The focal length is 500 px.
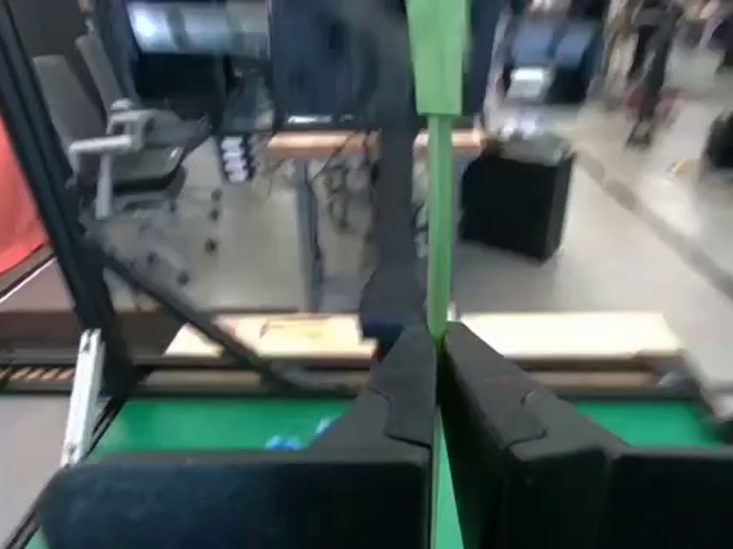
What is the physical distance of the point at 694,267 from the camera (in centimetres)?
251.9

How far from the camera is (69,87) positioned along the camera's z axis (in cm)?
244.2

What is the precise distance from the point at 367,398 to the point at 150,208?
266.7cm

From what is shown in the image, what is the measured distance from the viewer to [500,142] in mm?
2670

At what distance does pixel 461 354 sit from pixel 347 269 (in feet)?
7.46

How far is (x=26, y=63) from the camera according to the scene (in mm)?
483

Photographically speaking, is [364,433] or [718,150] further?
[718,150]

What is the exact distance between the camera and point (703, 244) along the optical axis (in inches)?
107.52

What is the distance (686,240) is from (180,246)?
2968 millimetres

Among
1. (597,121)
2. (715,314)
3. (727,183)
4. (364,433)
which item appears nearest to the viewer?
(364,433)

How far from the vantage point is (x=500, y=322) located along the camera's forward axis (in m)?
0.75

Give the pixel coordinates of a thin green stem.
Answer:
[437, 182]

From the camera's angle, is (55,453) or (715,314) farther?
(715,314)

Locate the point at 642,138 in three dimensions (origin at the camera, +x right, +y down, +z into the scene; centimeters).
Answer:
(261.1, -129.4, 455.8)

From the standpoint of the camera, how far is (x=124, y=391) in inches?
25.79

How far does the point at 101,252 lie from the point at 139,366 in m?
0.20

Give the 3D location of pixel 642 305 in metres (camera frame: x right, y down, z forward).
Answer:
(1.282, 0.145, 2.248)

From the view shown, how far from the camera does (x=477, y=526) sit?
7.7 centimetres
